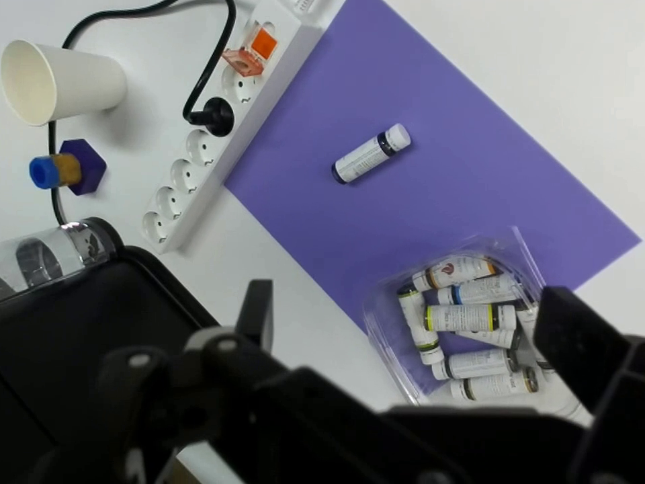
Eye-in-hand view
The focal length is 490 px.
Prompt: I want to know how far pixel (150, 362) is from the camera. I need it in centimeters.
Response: 10.6 centimeters

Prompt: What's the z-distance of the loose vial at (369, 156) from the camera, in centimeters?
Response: 46.1 centimeters

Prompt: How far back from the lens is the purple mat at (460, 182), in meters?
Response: 0.452 meters

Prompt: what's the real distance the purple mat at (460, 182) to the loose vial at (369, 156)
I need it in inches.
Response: 3.4 inches

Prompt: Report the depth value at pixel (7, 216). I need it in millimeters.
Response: 781 millimeters

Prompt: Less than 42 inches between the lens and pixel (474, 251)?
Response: yes

